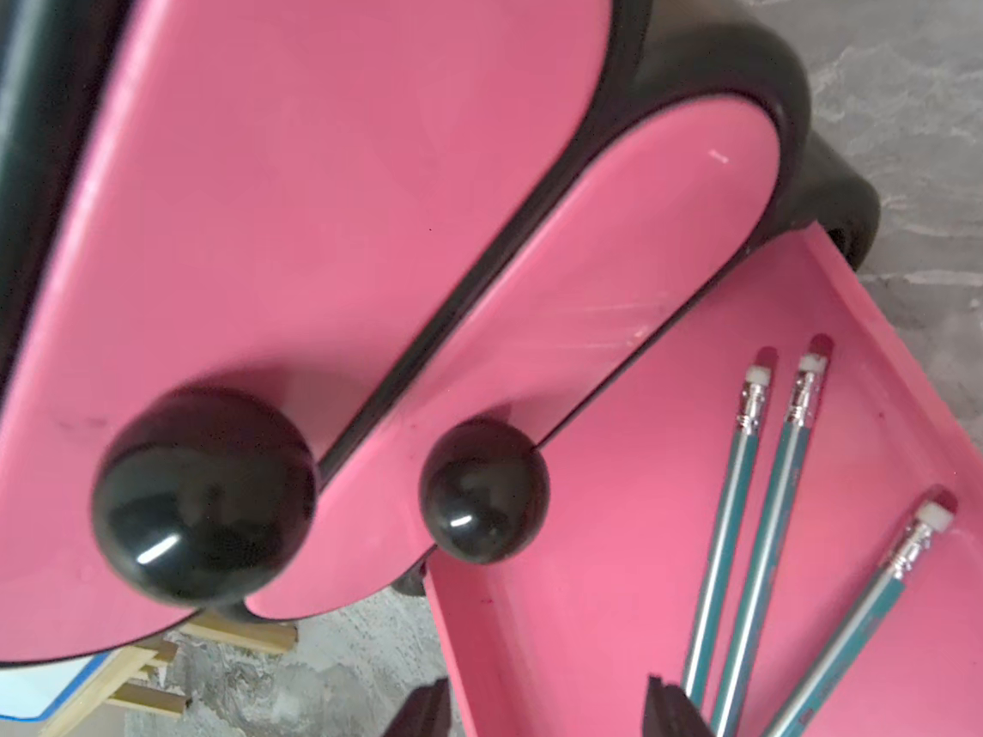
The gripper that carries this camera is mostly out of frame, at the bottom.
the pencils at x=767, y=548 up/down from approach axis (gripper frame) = down by 2.8 cm
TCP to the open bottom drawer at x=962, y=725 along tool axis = 2.9 cm
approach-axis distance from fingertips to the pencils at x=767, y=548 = 7.1 cm
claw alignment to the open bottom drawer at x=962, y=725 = right by 9.9 cm, then down by 4.3 cm
